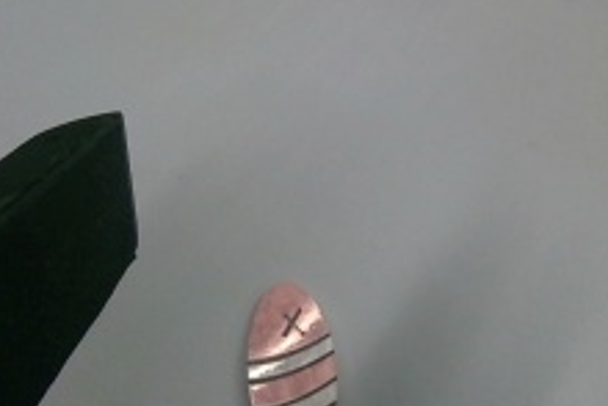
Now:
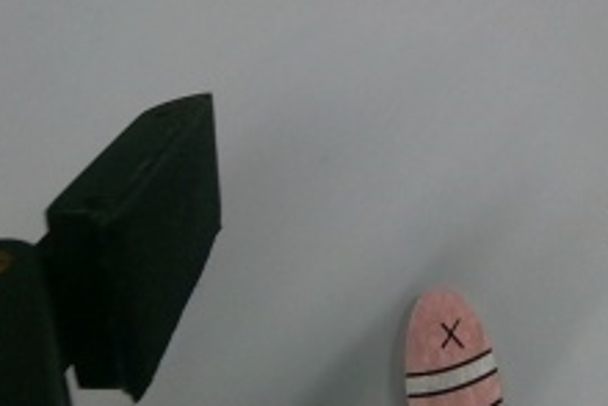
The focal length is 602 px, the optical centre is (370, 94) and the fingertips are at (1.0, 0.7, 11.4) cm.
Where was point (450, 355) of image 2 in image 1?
[290, 342]
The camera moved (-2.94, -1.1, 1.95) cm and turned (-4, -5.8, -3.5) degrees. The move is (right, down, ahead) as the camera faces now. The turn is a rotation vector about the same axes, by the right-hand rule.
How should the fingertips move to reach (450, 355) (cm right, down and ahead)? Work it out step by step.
In image 1: (290, 342)
Lens distortion: small
With the camera's turn undone = (290, 342) rotated by (4, 5.8, 3.5) degrees = (339, 289)
Parallax in x = 339 - 450 = -111 px
Pixels from centre = 339 - 370 = -31 px
Depth = (focal length * move right - pixels from centre * move ahead) / parallax = (602 * (-2.94) - (-31) * 1.95) / (-111) = (-1769.88 - (-60.45)) / (-111) = -1709.43 / (-111) = 15.4 cm
Right of the camera = (x - centre x) * depth / focal length = (450 - 370) * 15.4 / 602 = 2.0 cm
Down from the camera = (y - centre y) * depth / focal length = (355 - 94) * 15.4 / 602 = 6.7 cm
From the fingertips = (right, down, depth) - fingertips = (2.0, 6.7, 15.4) - (1.0, 0.7, 11.4) = (1.0, 6.0, 4.0) cm
Between the fingers? no
